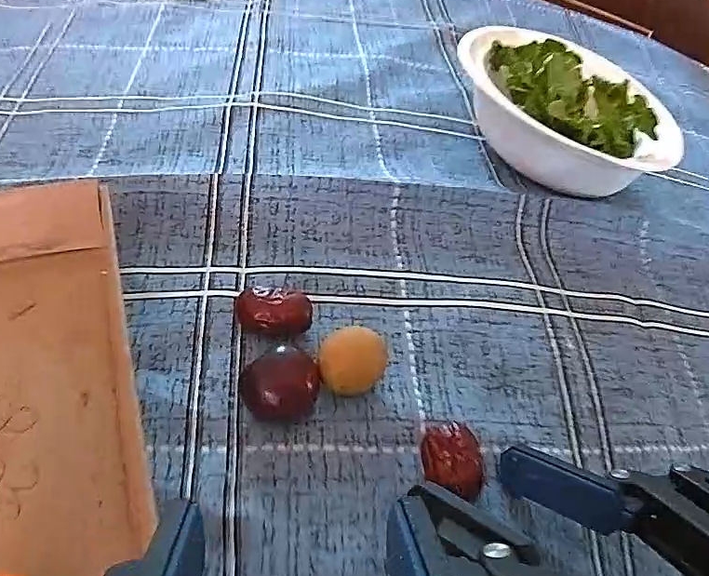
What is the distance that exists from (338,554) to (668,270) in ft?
0.842

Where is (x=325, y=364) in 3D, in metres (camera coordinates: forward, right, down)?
(0.208, -0.011, 0.028)

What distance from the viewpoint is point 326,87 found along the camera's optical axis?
355mm

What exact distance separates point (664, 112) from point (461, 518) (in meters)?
0.313

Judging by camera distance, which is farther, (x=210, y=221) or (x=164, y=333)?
(x=210, y=221)

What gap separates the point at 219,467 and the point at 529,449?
0.367ft

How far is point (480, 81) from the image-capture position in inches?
11.70

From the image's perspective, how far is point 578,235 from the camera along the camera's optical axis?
30.4 cm

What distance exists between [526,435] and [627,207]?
186mm

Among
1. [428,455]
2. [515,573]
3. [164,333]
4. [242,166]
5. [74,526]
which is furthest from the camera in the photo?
[242,166]

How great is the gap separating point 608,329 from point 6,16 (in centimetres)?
48.8

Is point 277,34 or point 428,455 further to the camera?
point 277,34

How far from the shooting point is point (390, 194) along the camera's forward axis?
0.920 ft

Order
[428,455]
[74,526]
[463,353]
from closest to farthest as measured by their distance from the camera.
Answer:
[74,526]
[428,455]
[463,353]

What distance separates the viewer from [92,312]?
0.721 feet

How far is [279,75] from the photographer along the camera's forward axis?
0.358 metres

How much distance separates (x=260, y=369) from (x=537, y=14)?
48.2 cm

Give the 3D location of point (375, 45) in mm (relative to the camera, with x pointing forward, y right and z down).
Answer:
(411, 19, -186)

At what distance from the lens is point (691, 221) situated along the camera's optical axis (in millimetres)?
347

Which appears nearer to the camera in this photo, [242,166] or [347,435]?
[347,435]

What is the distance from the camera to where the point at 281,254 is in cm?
25.9

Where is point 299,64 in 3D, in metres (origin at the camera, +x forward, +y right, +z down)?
(0.374, -0.035, -0.155)

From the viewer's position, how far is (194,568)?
97mm
